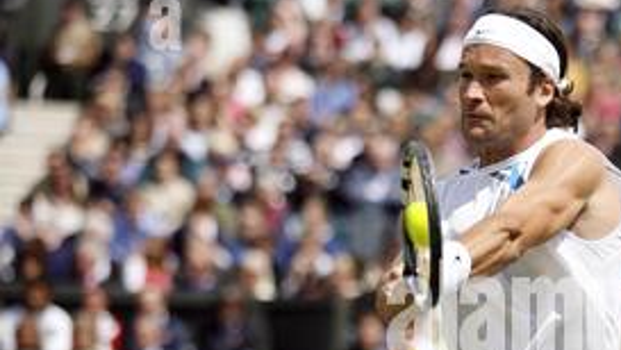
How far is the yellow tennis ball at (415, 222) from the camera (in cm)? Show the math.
Edges: (415, 201), (417, 247)
Physical size ≈ 11.6 cm
Size in the image = √((417 - 415)² + (247 - 201)²) = 46 px
Focal length ≈ 3150 px
Depth = focal length · physical size / size in the image = 3150 · 11.6 / 46 = 794.3 cm
